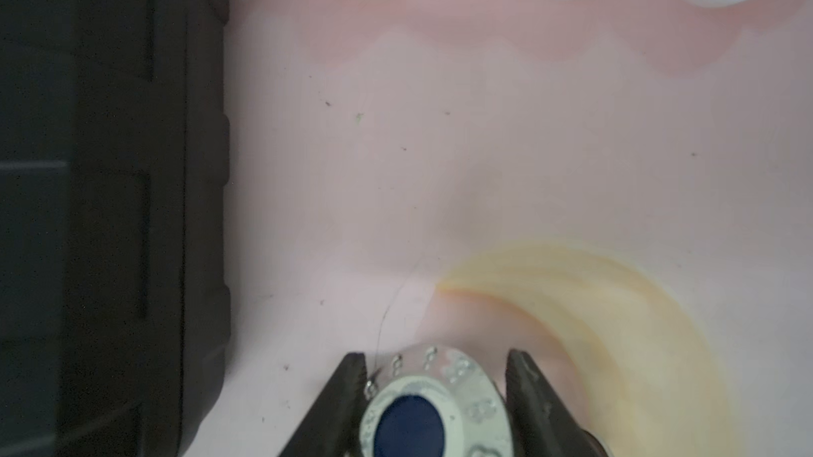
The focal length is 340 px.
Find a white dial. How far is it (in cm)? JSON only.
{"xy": [426, 427], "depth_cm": 6.9}
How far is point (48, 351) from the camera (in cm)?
7.8
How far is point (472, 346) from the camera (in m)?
0.142
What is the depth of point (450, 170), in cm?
15.0
